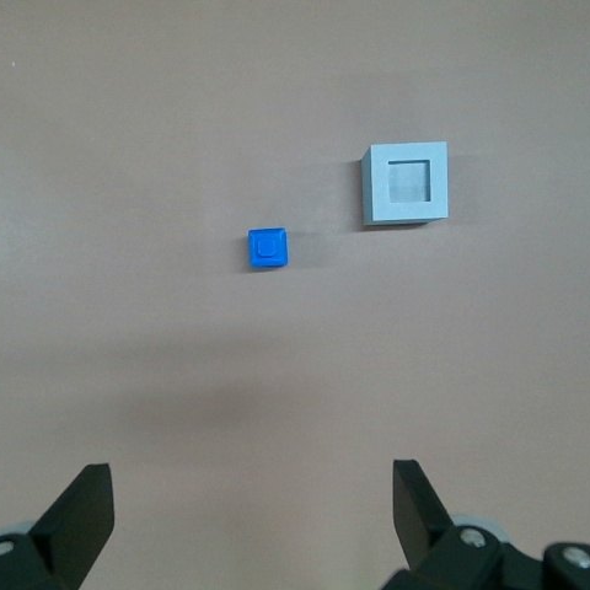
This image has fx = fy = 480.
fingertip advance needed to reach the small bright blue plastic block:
43.3 centimetres
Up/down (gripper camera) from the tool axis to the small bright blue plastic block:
up
